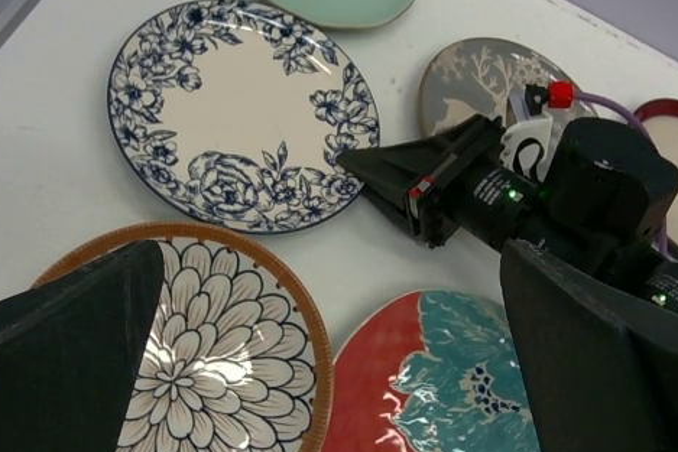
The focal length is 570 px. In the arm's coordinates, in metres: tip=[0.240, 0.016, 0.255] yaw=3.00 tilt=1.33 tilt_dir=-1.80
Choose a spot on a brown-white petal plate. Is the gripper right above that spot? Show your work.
Brown-white petal plate: pixel (197, 384)
Spot straight below the gripper: (222, 367)
Offset right in the picture ≈ -0.015 m
Offset up in the picture ≈ -0.011 m
Picture right, in the arm's axes = (cos(yaw), sin(yaw)) = (cos(3.00), sin(3.00)) = (-0.990, 0.141)
Picture up, in the arm's axes = (-sin(yaw), cos(yaw)) = (-0.141, -0.990)
Move = offset right * picture right + offset up * picture up = -0.015 * (-0.990, 0.141) + (-0.011) * (-0.141, -0.990) = (0.016, 0.009) m
New position = tip + move = (0.240, 0.016) + (0.016, 0.009) = (0.256, 0.025) m
Distance to move = sqrt(0.016^2 + 0.009^2) = 0.018 m
Lined up (within 0.02 m)? 0.018 < 0.02, so yes
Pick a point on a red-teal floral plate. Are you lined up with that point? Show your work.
Red-teal floral plate: pixel (435, 428)
Spot straight below the gripper: (222, 367)
Offset right in the picture ≈ 0.155 m
Offset up in the picture ≈ -0.036 m
Picture right, in the arm's axes = (cos(yaw), sin(yaw)) = (cos(3.00), sin(3.00)) = (-0.990, 0.141)
Picture up, in the arm's axes = (-sin(yaw), cos(yaw)) = (-0.141, -0.990)
Move = offset right * picture right + offset up * picture up = 0.155 * (-0.990, 0.141) + (-0.036) * (-0.141, -0.990) = (-0.148, 0.057) m
New position = tip + move = (0.240, 0.016) + (-0.148, 0.057) = (0.092, 0.073) m
Distance to move = sqrt((-0.148)^2 + 0.057^2) = 0.159 m
Lined up (within 0.02 m)? 0.159 >= 0.02, so no
